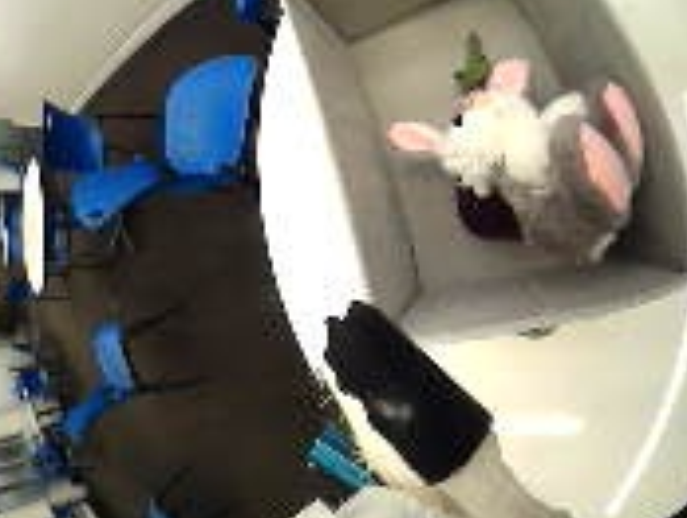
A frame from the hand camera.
The depth of pixel column 479, row 389 is 0.3 m.
The camera depth at pixel column 207, row 211 is 1.6 m.
The camera is separated from pixel column 25, row 112 by 1.8 m.
Measured from the camera, pixel column 120, row 33 is 1.5 m away.
From the lens, pixel column 9, row 389 is about 3.2 m away.
From where the picture was taken, pixel column 223, row 480 is about 1.8 m away.
